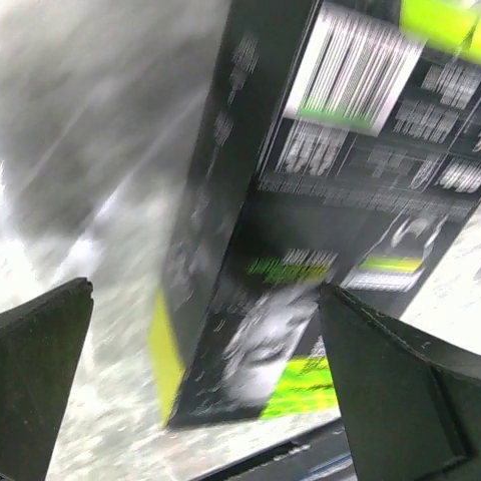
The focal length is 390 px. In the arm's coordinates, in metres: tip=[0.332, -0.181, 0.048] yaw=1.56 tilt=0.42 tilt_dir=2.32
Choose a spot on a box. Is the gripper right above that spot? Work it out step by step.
Box: at (363, 122)
Going straight down, the gripper lands at: (204, 289)
Error right in the image: about 0.041 m
Error up in the image: about 0.065 m
Image right, in the arm's axes = (cos(yaw), sin(yaw)) = (cos(1.56), sin(1.56)) = (0.011, 1.000)
Image up, in the arm's axes = (-sin(yaw), cos(yaw)) = (-1.000, 0.011)
Move = error right * image right + error up * image up = 0.041 * (0.011, 1.000) + 0.065 * (-1.000, 0.011) = (-0.065, 0.042) m
Target = tip + move = (0.332, -0.181) + (-0.065, 0.042) = (0.267, -0.139) m
Length of the move = sqrt((-0.065)^2 + 0.042^2) = 0.077 m
Lined up (within 0.02 m)? 0.077 >= 0.02, so no
